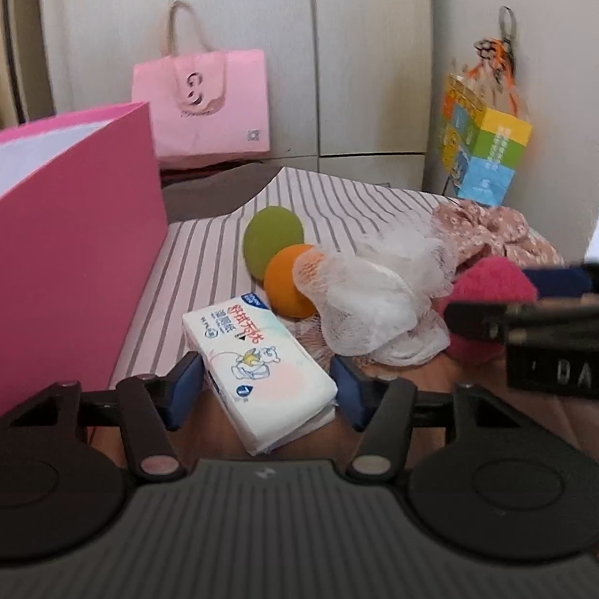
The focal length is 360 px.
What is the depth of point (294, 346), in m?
0.154
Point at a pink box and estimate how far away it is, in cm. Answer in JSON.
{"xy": [18, 278], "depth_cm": 9.8}
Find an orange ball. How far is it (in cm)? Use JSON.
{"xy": [289, 288], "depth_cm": 18.0}
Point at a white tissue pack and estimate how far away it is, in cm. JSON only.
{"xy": [260, 365], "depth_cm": 14.7}
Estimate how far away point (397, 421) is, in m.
0.076
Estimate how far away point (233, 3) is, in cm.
69.0
